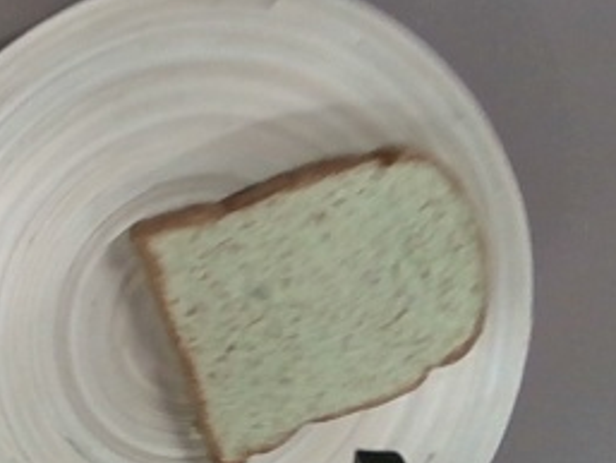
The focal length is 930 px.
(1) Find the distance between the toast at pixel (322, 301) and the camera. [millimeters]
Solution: It's roughly 411 millimeters from the lens.
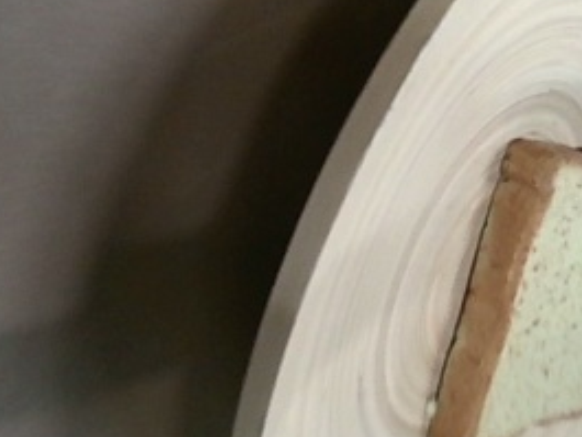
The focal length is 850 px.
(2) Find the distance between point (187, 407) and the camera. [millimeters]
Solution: It's roughly 226 millimeters from the lens.
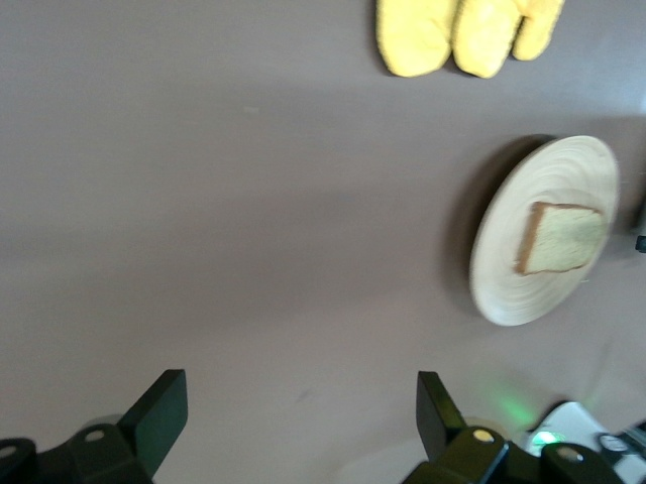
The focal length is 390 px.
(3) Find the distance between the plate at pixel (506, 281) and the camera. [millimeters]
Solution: It's roughly 610 millimeters from the lens.
